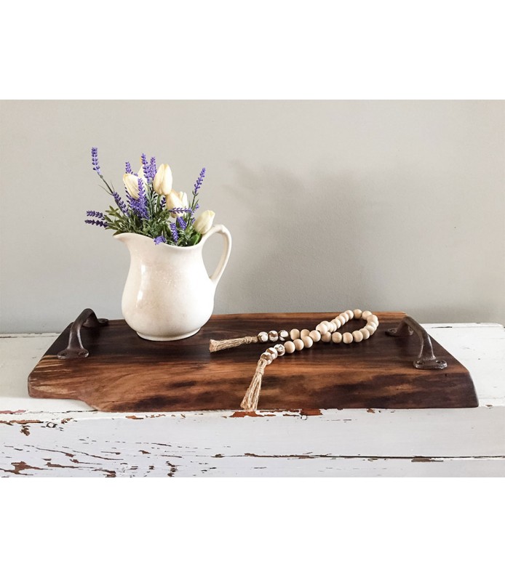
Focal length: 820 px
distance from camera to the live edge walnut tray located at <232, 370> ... 1.39m
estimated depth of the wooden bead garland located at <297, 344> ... 1.48m
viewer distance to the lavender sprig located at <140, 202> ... 1.43m
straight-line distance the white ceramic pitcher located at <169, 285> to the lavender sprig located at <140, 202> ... 0.16m
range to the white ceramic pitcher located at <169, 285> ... 1.47m
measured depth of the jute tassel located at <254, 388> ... 1.33m
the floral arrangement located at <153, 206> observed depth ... 1.47m
